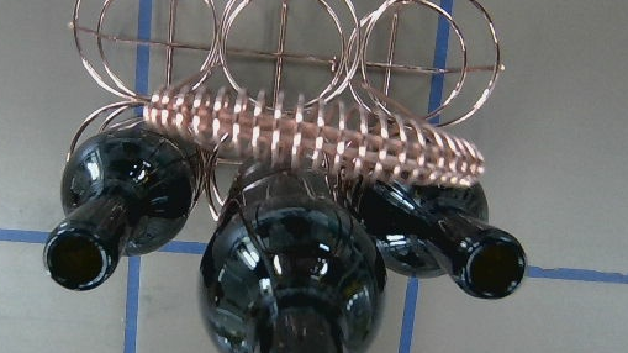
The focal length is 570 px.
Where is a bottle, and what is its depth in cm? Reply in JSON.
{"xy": [130, 179], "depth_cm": 28.8}
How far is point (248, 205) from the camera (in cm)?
23.2
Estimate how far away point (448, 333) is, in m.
0.501
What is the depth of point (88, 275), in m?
0.224
